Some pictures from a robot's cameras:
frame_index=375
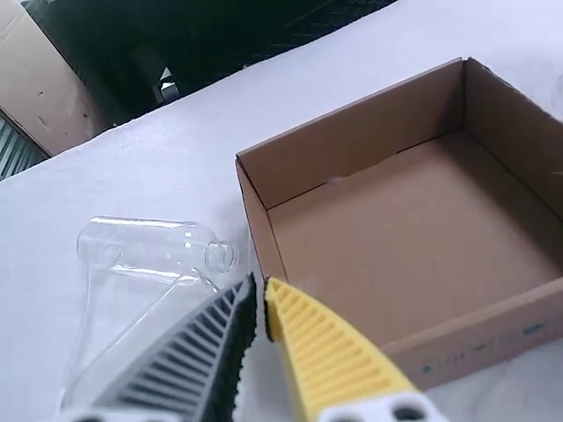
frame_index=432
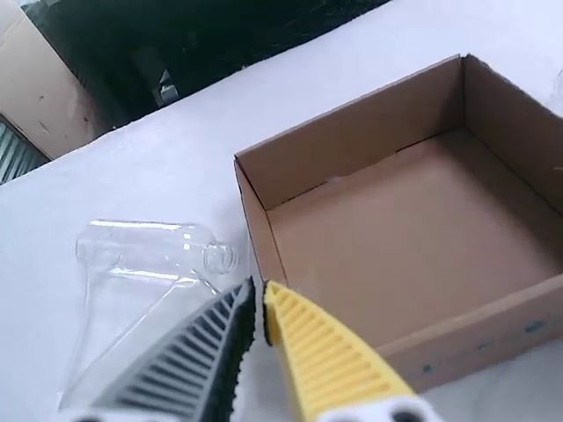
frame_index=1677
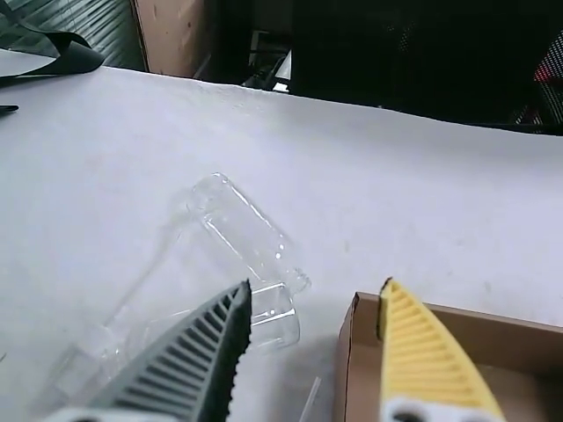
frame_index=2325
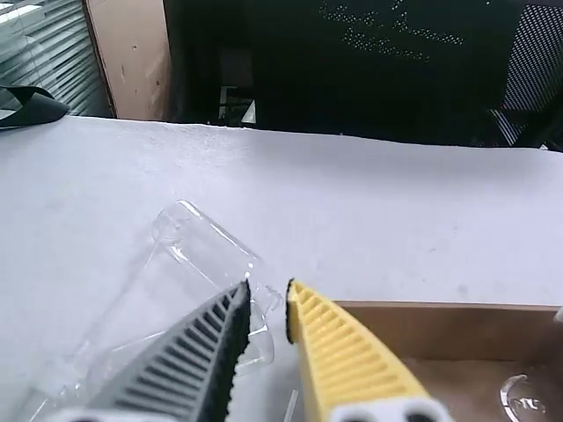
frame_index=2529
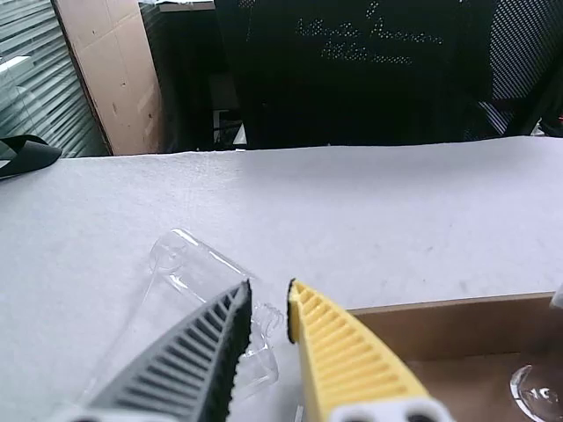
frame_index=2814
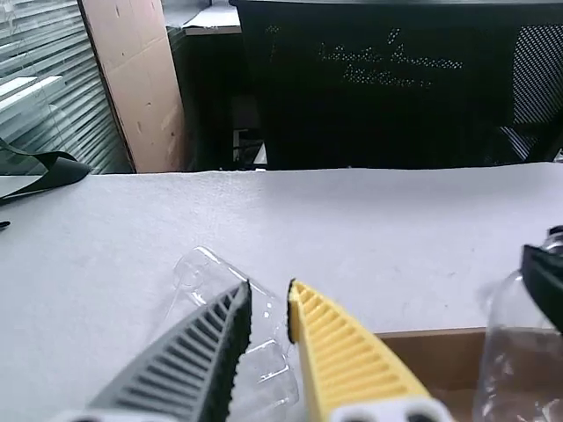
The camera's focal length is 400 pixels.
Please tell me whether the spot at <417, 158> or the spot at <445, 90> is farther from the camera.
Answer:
The spot at <417, 158>
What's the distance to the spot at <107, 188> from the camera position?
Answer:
About 0.455 meters
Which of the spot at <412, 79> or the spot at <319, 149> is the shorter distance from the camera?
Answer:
The spot at <412, 79>
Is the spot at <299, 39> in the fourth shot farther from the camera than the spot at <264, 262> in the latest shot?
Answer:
Yes
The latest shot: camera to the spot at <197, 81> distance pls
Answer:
About 1.347 meters
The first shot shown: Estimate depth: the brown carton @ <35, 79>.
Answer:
About 0.884 meters
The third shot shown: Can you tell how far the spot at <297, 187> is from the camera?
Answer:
About 0.348 meters
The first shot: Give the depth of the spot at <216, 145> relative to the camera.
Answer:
About 0.350 meters
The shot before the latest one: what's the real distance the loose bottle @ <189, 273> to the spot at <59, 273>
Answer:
About 0.106 meters
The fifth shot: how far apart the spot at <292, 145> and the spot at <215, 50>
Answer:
About 0.902 meters
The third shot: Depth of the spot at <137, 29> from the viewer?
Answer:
About 0.823 meters
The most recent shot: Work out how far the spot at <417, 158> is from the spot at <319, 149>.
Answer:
About 0.139 meters
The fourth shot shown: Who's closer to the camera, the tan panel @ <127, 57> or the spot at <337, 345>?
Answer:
The spot at <337, 345>
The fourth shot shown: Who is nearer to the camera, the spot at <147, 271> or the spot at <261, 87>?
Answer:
The spot at <147, 271>
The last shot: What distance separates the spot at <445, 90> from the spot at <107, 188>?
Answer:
About 0.420 meters
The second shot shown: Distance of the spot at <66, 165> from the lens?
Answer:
About 0.401 meters
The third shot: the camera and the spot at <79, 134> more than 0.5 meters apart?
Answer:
No
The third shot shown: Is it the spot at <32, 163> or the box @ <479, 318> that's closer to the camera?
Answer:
The box @ <479, 318>
